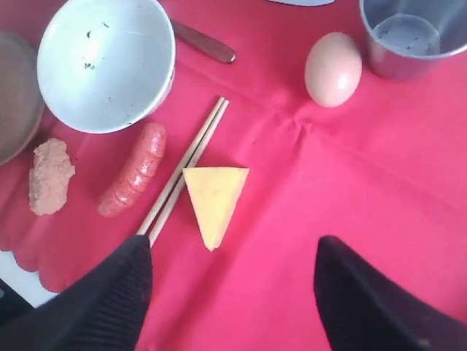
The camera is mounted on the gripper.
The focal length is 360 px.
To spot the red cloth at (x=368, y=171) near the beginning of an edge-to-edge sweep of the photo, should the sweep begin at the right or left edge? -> right
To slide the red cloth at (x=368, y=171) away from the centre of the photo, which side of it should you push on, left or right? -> left
